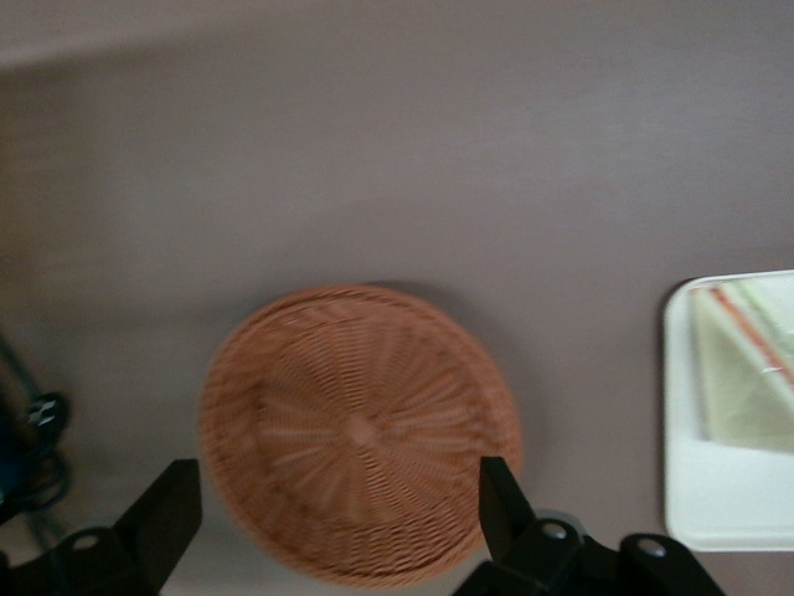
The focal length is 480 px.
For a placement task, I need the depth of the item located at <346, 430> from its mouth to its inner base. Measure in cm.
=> 4
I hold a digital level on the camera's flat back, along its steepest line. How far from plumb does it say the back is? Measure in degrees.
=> 77
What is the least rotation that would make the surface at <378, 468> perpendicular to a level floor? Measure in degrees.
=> 88
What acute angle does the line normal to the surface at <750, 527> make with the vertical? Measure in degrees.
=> 1
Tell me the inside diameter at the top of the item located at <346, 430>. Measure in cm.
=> 27
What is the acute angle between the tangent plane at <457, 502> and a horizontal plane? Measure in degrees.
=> 34
